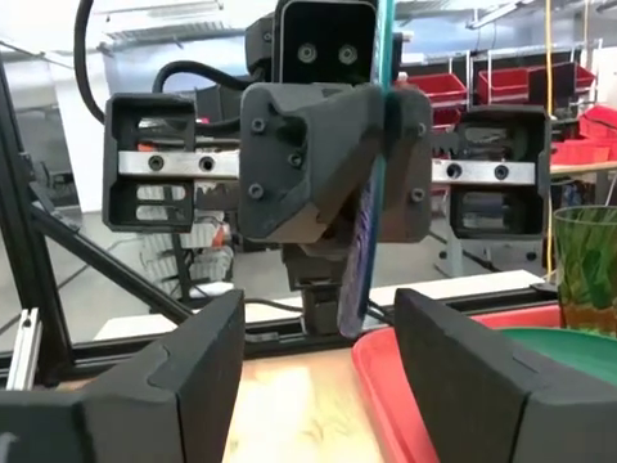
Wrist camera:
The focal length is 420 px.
Compute the lateral displacement of the red tray seen at x=388, y=398 from the center of the fingertips. Report lengths in cm. Answer in JSON. Use signs: + is right. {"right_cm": 10.2}
How much more forward travel do the fingers need to be level with the red tray seen at x=388, y=398 in cm? Answer in JSON. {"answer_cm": 24.3}
